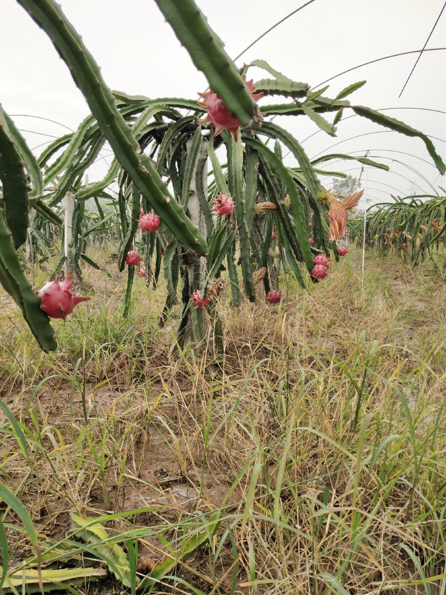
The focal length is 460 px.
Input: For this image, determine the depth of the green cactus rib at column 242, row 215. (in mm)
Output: ~1917 mm.
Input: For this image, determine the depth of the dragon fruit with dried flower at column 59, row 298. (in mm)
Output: ~1083 mm.
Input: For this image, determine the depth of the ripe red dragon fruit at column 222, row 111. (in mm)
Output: ~986 mm.
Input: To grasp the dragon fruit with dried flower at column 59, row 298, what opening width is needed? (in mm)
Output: ~90 mm.
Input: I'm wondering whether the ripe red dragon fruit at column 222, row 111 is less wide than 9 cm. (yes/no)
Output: No.
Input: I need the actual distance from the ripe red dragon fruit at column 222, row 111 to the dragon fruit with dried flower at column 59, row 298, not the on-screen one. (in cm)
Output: ~56.2 cm.
